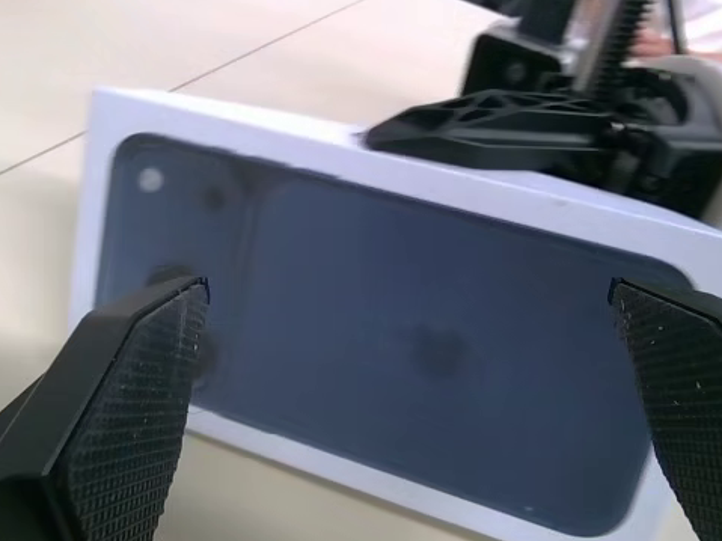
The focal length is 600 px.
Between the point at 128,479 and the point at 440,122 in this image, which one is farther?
the point at 440,122

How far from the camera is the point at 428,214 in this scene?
5.52 inches

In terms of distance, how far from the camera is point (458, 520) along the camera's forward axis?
16.7cm

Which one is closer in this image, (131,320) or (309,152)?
(131,320)

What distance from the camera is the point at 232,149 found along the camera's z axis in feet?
0.479

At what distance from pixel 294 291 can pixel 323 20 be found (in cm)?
38.8

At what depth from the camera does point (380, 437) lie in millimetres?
162

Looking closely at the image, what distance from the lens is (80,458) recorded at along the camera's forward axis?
6.0 cm

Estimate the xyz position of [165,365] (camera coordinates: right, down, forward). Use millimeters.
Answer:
(-27, 13, 82)

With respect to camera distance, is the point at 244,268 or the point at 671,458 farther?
the point at 244,268

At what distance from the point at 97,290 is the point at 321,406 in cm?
6.9

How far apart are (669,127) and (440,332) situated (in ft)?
0.291

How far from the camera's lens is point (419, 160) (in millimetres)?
140

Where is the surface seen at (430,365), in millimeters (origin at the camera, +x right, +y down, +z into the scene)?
(18, 24, 151)

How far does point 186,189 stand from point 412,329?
6.8 cm

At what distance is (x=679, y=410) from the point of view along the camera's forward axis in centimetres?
8.3

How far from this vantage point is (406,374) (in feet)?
0.504

